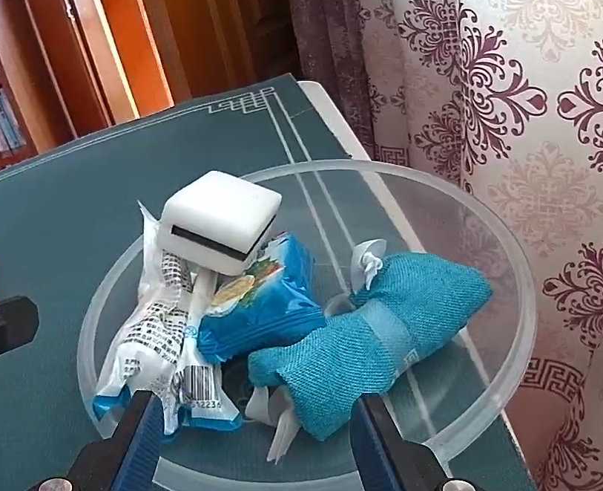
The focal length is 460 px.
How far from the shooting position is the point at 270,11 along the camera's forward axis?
0.90 m

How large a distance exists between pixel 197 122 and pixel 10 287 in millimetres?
288

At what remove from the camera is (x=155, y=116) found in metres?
0.56

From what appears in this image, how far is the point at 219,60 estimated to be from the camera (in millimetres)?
730

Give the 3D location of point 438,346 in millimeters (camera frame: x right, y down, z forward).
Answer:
(60, 43, 189)

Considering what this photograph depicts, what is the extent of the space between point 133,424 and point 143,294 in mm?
128

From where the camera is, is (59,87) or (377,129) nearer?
(377,129)

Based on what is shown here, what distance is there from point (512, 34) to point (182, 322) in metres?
0.26

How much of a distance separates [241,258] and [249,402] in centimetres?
6.6

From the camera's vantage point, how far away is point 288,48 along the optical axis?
1.00m

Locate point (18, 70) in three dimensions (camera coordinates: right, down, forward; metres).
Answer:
(-0.827, -0.547, 1.109)

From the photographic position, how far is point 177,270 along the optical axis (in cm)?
21.7

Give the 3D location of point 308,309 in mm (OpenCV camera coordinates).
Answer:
(3, 26, 183)

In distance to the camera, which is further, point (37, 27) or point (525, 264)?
point (37, 27)

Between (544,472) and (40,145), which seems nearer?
(544,472)

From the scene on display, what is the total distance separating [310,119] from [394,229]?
0.21 meters

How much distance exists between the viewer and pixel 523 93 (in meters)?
0.27

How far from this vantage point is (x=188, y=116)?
53.4 cm

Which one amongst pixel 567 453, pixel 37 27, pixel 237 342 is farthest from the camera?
pixel 37 27

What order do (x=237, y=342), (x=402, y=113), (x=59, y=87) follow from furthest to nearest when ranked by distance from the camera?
(x=59, y=87) → (x=402, y=113) → (x=237, y=342)

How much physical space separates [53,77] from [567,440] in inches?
62.29

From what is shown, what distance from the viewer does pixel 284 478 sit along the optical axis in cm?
16.9

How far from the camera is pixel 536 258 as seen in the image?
0.34m
